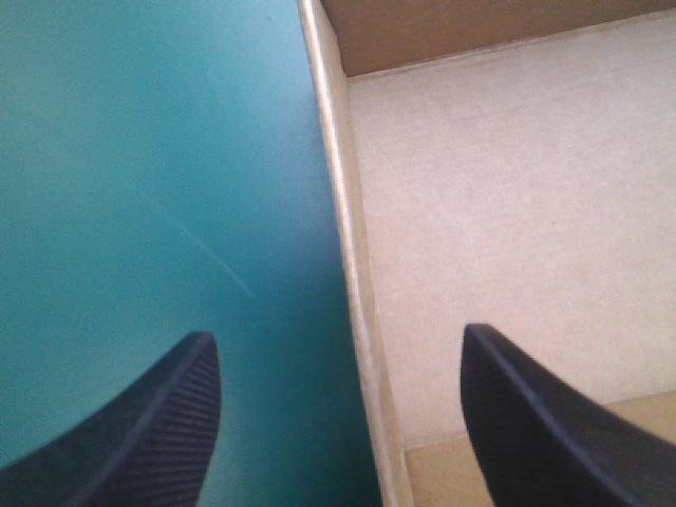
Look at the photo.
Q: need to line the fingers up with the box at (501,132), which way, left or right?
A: Right
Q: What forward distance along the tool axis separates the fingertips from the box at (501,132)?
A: 14.2 centimeters
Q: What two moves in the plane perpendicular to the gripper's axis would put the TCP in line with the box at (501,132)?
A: Right by 7.7 centimeters, then up by 2.7 centimeters
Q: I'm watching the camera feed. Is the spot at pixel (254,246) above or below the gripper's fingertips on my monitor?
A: Above
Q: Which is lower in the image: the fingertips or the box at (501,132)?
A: The fingertips
